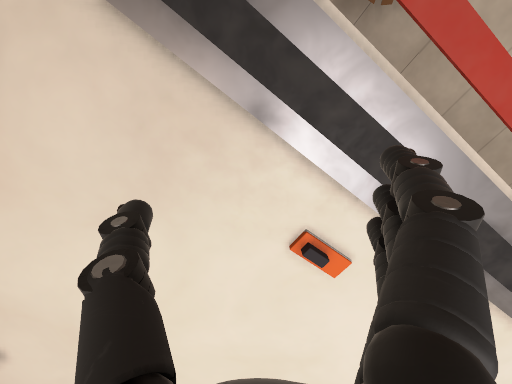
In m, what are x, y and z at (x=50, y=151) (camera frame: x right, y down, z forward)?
(-0.336, -0.066, 0.368)

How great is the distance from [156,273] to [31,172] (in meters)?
0.281

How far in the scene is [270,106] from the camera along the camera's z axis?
31.9 cm

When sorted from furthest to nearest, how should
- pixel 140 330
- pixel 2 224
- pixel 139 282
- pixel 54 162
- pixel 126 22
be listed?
pixel 2 224, pixel 54 162, pixel 126 22, pixel 139 282, pixel 140 330

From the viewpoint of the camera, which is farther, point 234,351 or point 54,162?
point 234,351

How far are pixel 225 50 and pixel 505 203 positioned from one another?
508mm

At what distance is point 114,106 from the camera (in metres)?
0.340

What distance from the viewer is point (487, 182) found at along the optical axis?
363 millimetres

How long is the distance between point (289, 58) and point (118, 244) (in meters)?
0.292

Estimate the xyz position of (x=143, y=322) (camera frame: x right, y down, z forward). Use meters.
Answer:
(-0.034, 0.039, 0.067)

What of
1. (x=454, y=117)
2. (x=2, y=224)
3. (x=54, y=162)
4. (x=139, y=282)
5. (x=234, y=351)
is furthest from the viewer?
(x=454, y=117)

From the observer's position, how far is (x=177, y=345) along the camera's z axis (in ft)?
1.839

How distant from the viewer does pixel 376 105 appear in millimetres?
318

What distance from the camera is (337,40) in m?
0.288

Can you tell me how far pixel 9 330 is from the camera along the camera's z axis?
54.1cm

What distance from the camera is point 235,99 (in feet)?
1.036

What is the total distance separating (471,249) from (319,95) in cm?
29.5

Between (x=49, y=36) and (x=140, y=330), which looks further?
(x=49, y=36)

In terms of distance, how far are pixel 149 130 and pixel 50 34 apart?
16.8 centimetres

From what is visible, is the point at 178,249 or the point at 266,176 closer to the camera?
the point at 266,176

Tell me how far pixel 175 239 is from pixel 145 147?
0.180 m

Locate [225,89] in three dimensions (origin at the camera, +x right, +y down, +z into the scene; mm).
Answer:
(-42, -142, 311)

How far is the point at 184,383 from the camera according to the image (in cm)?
62.5
